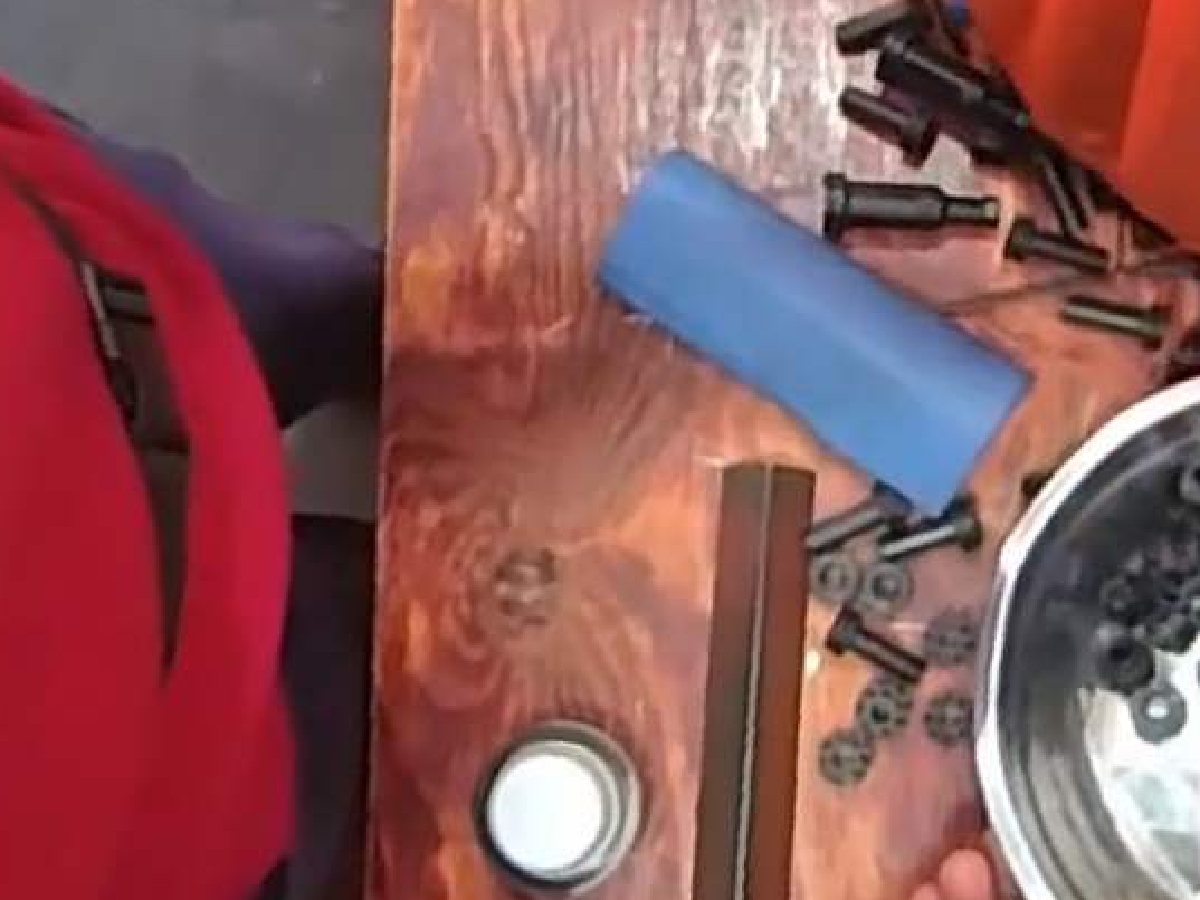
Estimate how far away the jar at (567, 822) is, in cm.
58.1
